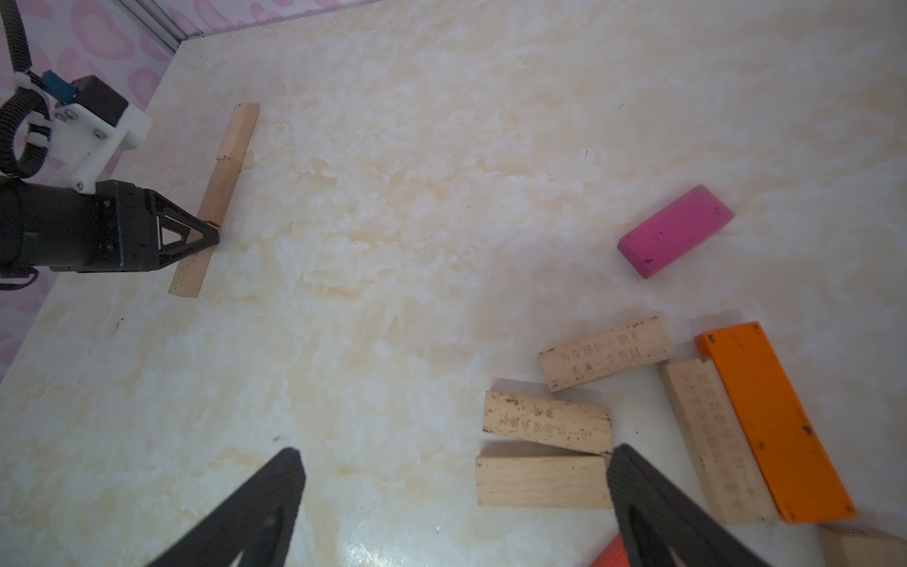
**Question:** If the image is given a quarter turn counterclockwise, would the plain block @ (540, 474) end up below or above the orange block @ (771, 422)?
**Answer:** below

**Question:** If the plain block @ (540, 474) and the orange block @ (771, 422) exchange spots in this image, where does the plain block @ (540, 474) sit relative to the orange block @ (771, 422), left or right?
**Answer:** right

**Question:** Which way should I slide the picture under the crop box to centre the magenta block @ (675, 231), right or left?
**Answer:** left

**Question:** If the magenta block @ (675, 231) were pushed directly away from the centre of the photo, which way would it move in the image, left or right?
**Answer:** right

